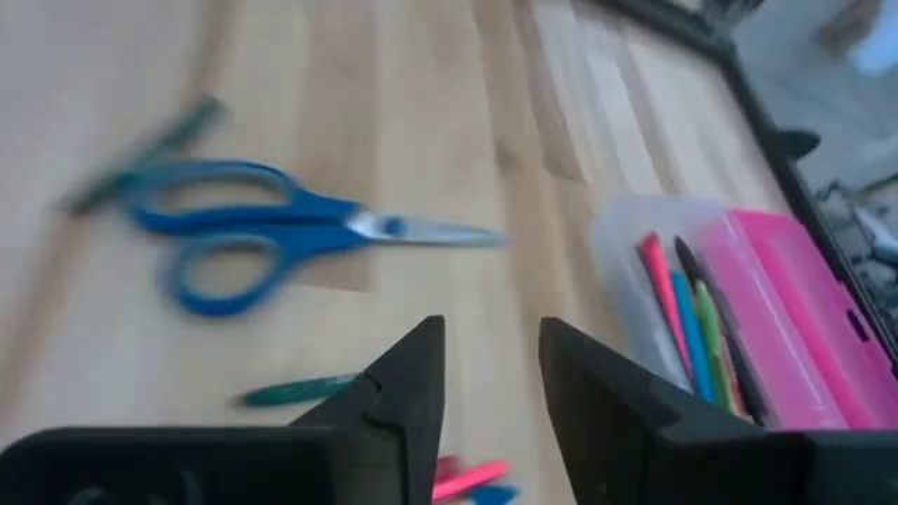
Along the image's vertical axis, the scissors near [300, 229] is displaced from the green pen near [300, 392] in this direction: up.
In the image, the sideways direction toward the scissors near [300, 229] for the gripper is left.
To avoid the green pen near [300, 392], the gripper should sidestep right.
